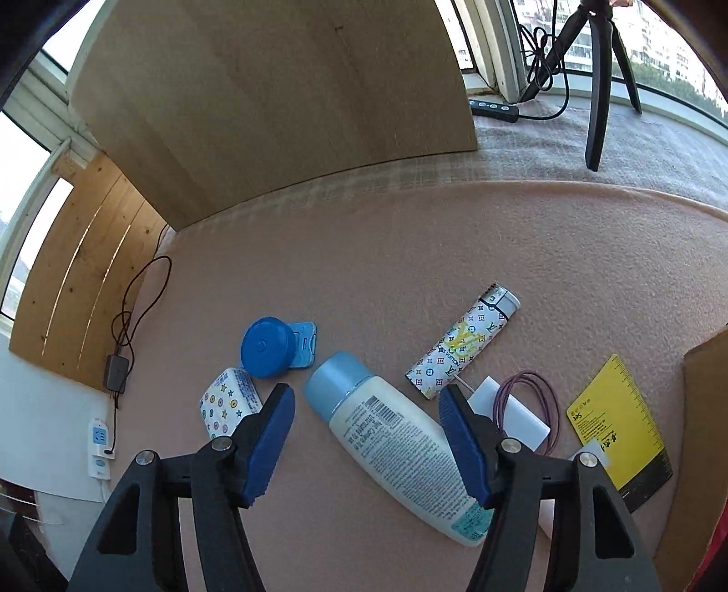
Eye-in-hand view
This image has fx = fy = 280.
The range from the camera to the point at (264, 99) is 21.0 centimetres.
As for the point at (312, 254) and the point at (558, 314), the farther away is the point at (312, 254).
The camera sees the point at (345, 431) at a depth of 14.8 centimetres.
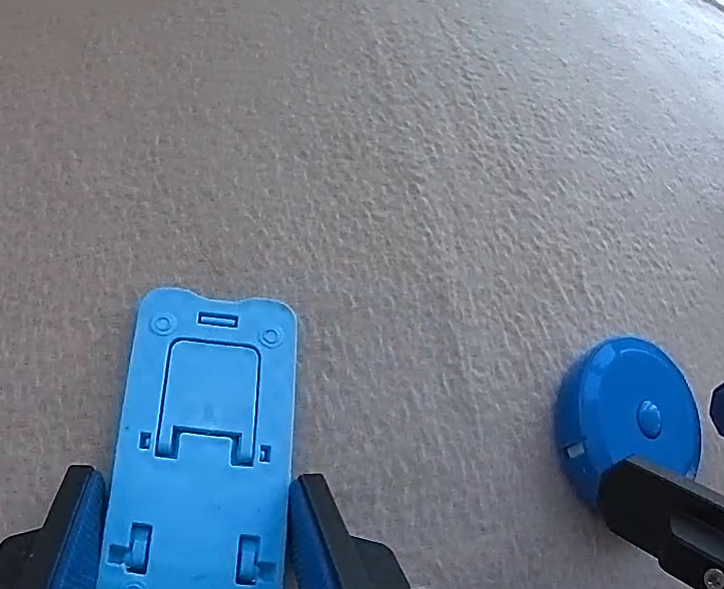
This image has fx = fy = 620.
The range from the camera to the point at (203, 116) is 16.8 centimetres.
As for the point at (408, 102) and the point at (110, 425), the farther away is the point at (408, 102).
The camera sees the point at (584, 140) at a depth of 21.8 centimetres.
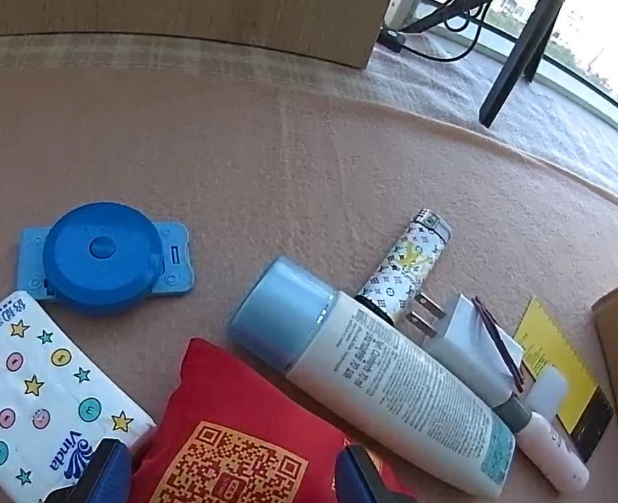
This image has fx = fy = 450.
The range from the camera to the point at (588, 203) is 36.2 centimetres.
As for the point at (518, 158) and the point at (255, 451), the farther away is the point at (518, 158).
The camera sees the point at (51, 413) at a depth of 11.7 centimetres.
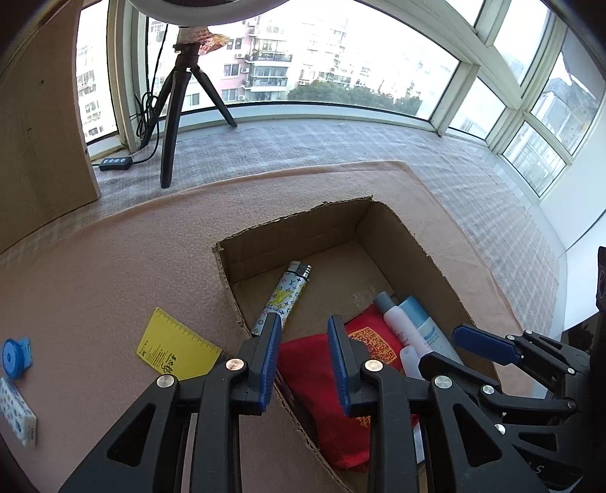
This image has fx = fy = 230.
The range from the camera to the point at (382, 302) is 19.3 centimetres.
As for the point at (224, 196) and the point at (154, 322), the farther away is the point at (224, 196).
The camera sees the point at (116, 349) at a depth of 14.9 centimetres.
